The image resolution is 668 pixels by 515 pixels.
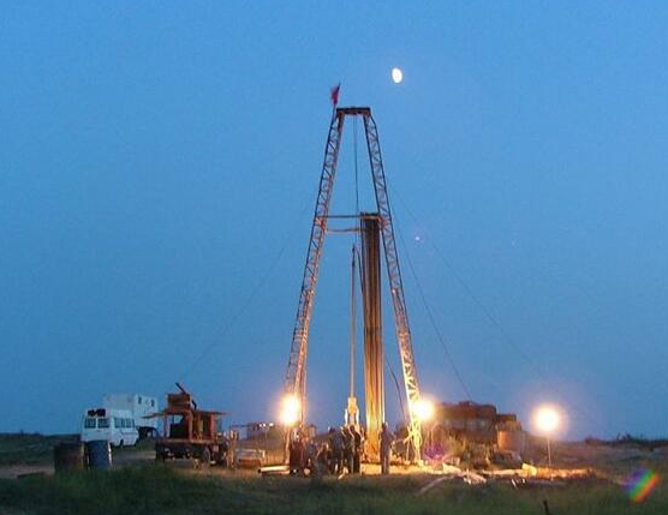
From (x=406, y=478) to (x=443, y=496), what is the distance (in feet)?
18.0

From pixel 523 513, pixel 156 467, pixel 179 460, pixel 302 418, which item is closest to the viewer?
pixel 523 513

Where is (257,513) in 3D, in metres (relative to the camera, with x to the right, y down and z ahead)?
(-1.74, 5.83, 26.08)

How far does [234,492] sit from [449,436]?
2430 centimetres

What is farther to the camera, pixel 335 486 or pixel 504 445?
pixel 504 445

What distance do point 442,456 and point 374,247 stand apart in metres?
9.11

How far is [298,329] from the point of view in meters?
50.6

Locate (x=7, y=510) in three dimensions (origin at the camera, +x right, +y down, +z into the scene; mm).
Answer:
(-6965, 5415, 24522)

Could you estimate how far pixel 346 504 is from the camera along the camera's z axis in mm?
26729

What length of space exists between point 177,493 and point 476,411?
93.6 ft

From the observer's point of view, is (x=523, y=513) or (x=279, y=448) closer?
(x=523, y=513)

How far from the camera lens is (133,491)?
2777 cm

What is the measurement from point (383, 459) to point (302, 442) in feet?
9.41

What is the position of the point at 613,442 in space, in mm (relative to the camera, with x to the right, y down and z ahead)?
(17026, 11282, 69339)

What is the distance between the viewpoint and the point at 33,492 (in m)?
26.5

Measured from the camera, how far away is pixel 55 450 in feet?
111

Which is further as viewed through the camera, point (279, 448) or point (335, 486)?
point (279, 448)

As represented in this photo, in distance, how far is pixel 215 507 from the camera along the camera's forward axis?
26.7m

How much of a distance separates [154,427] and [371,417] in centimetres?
2610

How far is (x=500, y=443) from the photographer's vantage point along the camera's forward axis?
50110 mm

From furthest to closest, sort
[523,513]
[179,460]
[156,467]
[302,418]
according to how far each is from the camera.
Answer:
[302,418] → [179,460] → [156,467] → [523,513]

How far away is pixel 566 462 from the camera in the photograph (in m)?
47.9

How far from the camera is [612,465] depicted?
151ft
